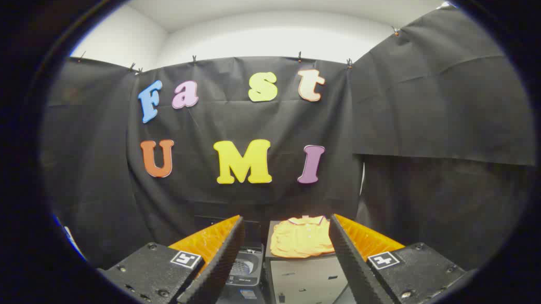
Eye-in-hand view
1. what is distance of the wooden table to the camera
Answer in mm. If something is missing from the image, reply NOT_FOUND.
NOT_FOUND
